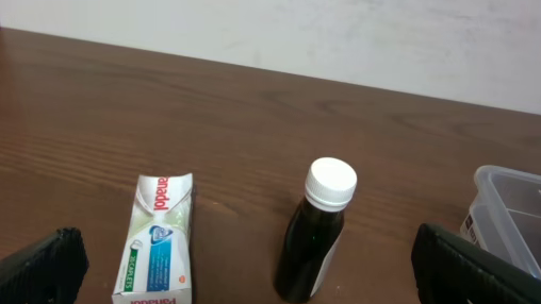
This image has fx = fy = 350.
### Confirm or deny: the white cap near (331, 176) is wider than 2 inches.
nope

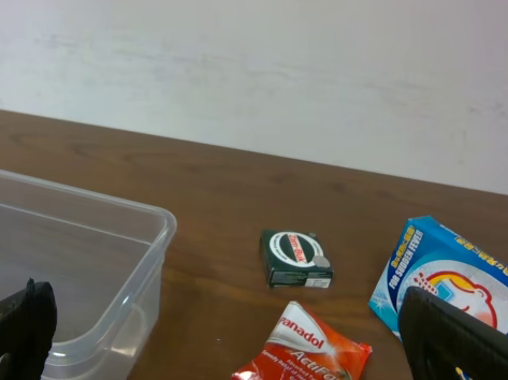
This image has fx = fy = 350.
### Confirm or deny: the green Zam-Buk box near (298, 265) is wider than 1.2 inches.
yep

